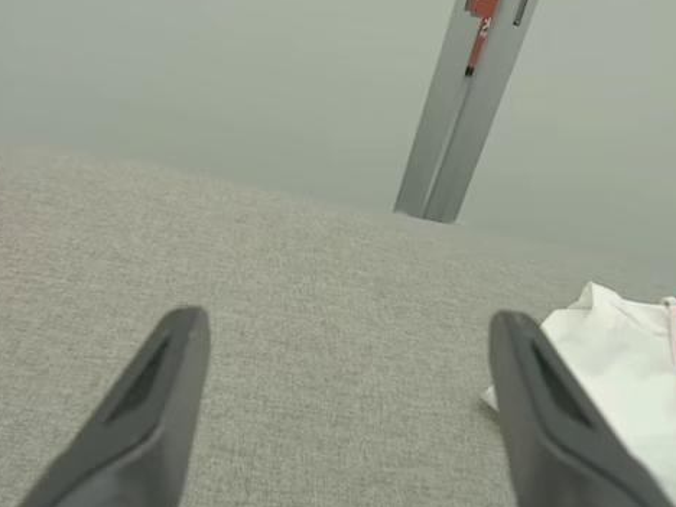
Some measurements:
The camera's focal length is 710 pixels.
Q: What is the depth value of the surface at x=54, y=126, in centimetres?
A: roughly 75.0 centimetres
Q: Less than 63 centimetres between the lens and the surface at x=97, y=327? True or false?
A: true
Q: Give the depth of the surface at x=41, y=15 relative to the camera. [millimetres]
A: roughly 698 millimetres
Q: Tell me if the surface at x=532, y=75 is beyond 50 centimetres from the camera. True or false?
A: true
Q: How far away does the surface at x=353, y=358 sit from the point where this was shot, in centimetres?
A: roughly 31.0 centimetres
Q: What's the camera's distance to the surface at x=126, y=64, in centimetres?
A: roughly 72.4 centimetres
